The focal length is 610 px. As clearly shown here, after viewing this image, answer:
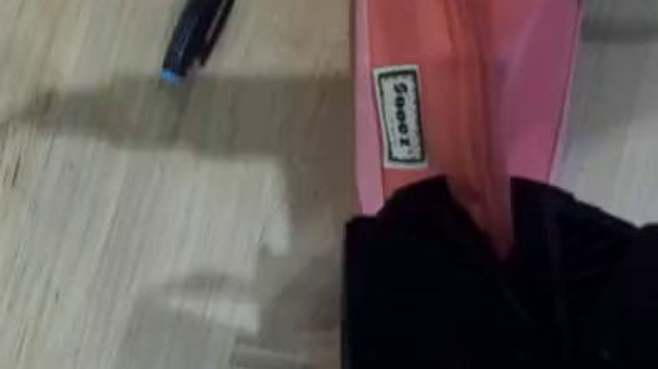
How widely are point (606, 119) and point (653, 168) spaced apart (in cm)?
3.0

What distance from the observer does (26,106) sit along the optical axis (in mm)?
238

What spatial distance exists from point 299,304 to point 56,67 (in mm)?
135

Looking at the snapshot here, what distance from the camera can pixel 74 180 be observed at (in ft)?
0.789

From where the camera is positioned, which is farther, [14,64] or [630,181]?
[630,181]

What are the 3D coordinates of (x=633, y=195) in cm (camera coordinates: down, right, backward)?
(0.5, 13.2, -26.4)

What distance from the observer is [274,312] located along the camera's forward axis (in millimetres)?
250

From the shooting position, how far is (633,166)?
0.264 meters

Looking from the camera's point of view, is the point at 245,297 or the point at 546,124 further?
the point at 245,297

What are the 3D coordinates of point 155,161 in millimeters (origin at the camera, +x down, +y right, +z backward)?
(-9, -69, -243)

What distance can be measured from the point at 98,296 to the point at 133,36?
104mm

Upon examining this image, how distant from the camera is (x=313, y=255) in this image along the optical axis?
251 mm

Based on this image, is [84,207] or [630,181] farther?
[630,181]

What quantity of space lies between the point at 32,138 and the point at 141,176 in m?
0.044

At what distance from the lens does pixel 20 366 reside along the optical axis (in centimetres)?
24.1

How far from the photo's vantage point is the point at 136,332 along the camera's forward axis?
245 millimetres

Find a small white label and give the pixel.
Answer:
(398, 113)

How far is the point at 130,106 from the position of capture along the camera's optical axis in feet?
0.794
